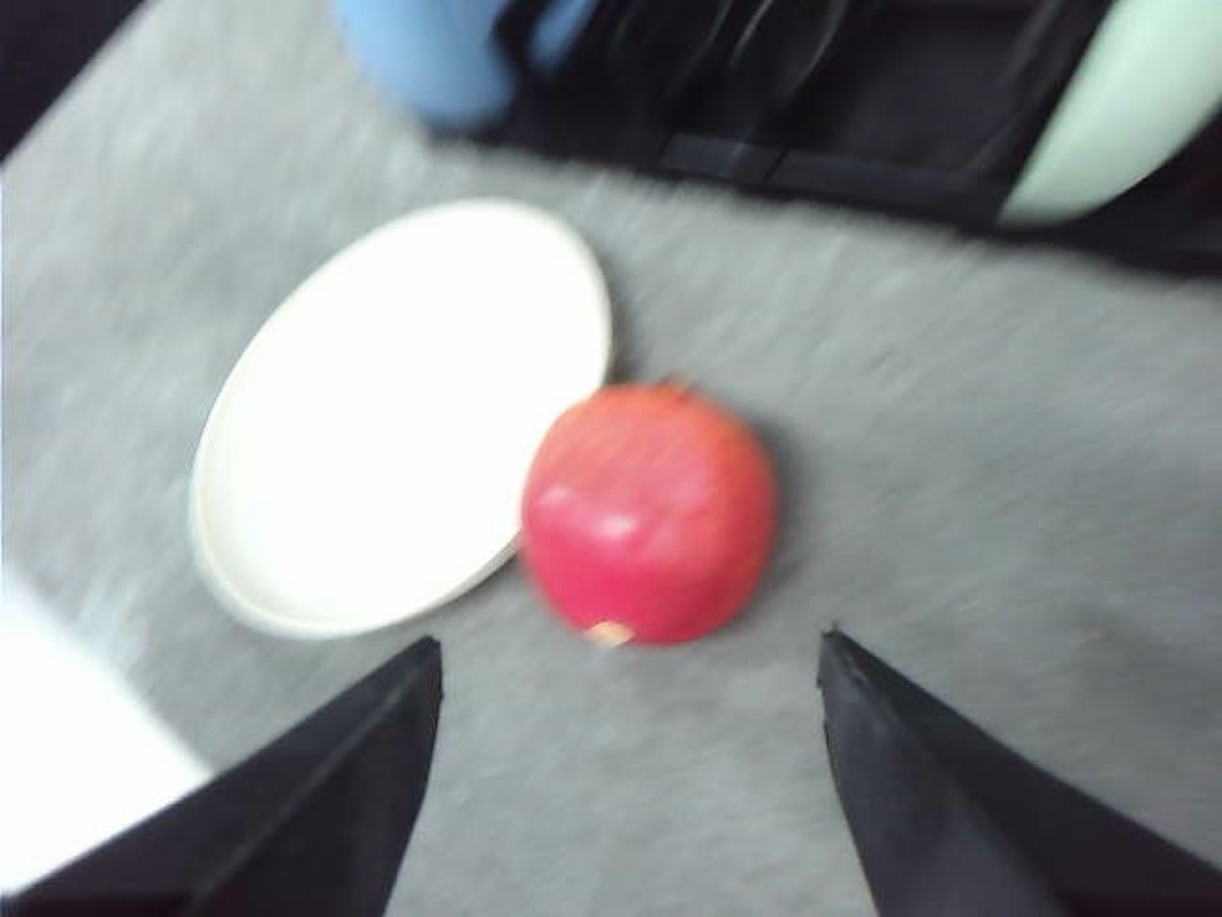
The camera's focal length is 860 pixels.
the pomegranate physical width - 3 inches.
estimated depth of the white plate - 16 inches.
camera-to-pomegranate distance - 9 inches.
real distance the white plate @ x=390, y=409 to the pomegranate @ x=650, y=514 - 8 inches.
